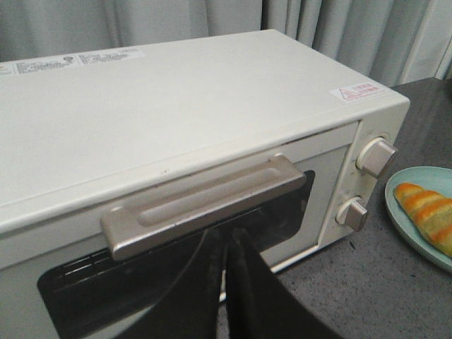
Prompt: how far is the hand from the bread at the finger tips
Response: 16.5 inches

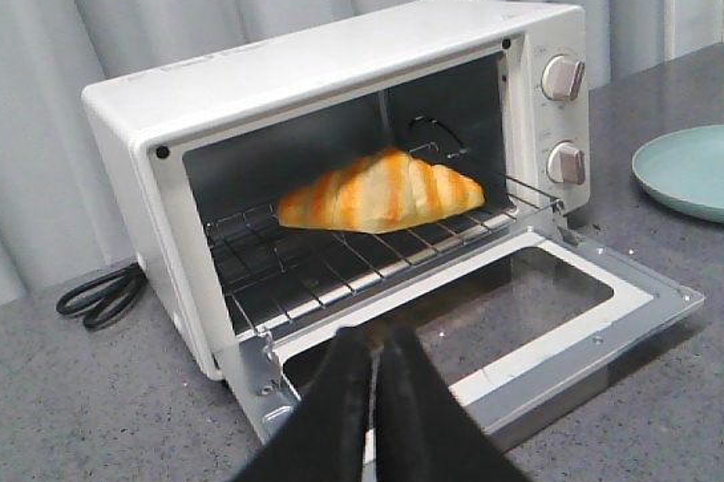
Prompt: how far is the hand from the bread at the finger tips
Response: 13.7 inches

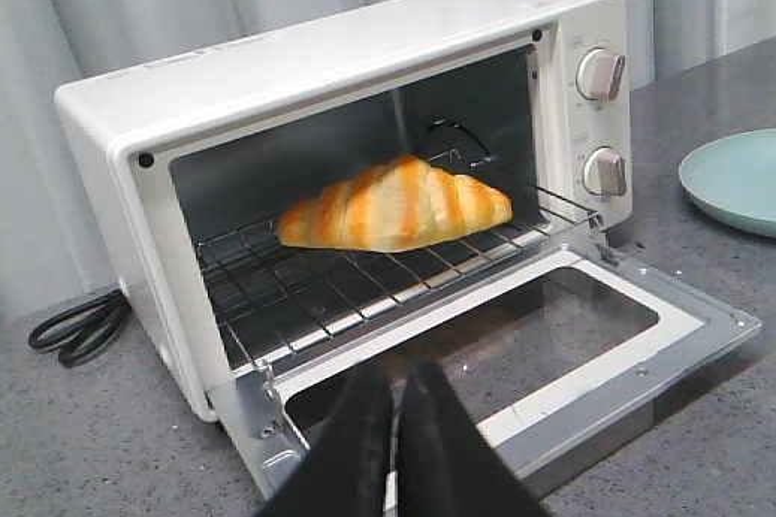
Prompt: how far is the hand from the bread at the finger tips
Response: 13.5 inches

